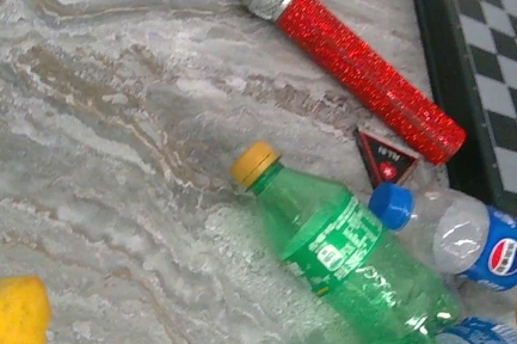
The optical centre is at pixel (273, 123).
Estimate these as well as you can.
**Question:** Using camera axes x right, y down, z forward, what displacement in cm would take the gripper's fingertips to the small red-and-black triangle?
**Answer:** (9.3, -1.0, 29.3)

